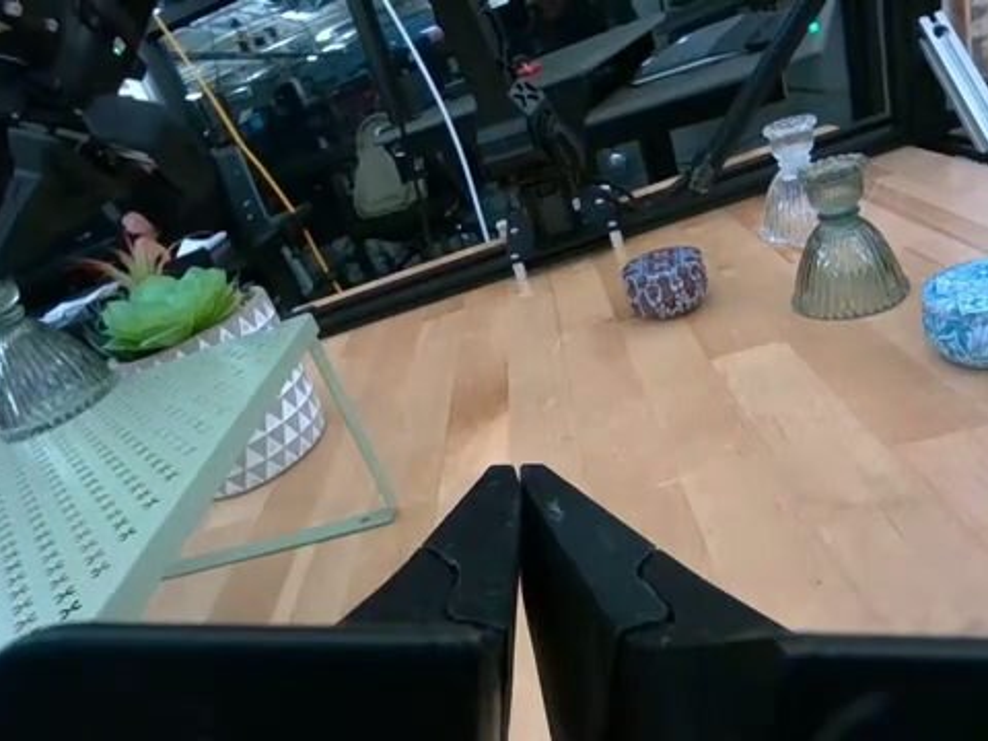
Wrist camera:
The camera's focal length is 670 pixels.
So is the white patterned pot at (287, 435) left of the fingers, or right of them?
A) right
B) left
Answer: B
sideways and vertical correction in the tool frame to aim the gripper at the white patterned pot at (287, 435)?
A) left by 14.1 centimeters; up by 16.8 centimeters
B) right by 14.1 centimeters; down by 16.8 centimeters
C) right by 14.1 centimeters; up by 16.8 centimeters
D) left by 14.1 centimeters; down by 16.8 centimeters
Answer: D
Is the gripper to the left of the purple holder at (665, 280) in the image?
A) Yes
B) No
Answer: A
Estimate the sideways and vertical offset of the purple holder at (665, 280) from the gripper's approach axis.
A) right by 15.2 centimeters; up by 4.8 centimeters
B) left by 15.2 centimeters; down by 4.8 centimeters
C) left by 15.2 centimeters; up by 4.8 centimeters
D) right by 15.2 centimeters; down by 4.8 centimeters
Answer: D
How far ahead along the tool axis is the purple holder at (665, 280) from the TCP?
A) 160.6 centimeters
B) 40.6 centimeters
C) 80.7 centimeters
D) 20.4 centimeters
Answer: B
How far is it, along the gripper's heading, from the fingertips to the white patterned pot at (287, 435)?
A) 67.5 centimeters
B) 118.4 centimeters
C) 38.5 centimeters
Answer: C
